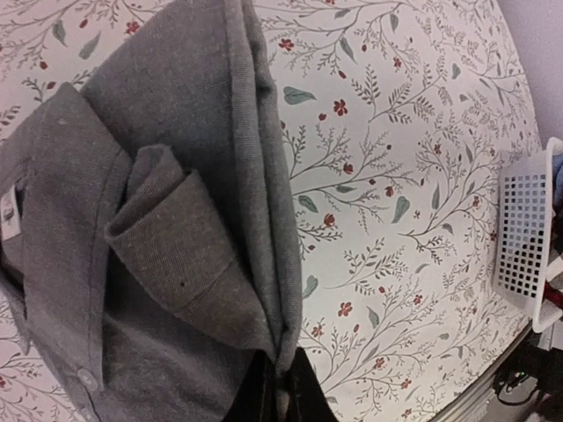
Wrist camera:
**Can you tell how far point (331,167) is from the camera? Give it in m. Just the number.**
0.276

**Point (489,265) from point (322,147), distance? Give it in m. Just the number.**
0.329

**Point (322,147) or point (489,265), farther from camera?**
point (489,265)

